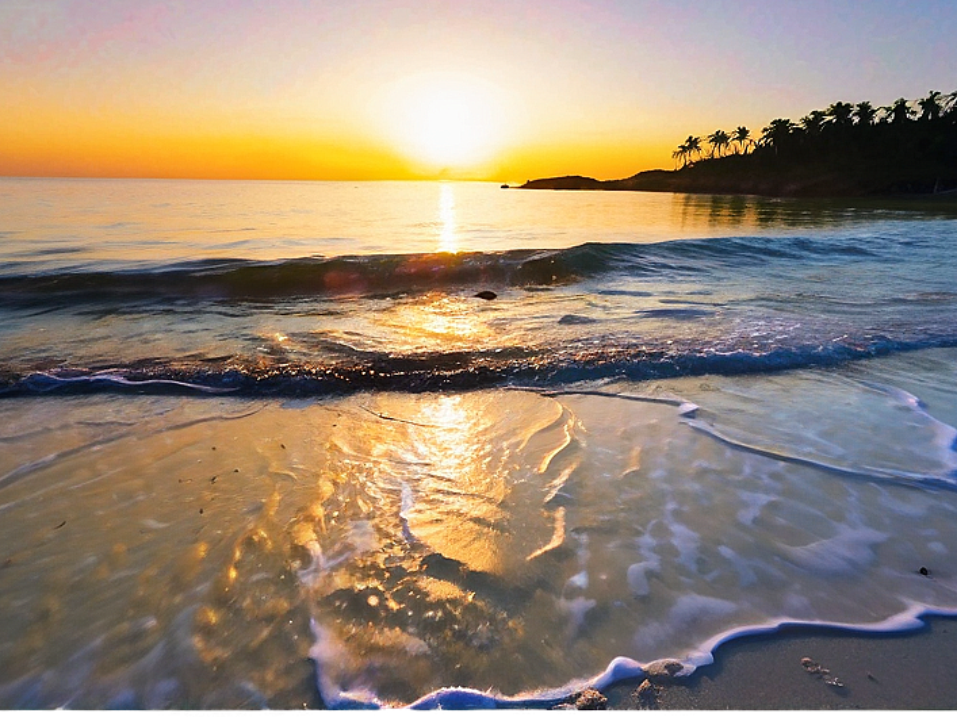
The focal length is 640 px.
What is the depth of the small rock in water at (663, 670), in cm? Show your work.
Opposite edges: (644, 670), (684, 668)
True span ≈ 12.3 cm
Span in the image = √((684 − 644)² + (670 − 668)²) = 40 px
Depth = focal length × true span ÷ span in the image = 640 × 12.3 ÷ 40 = 196.8 cm
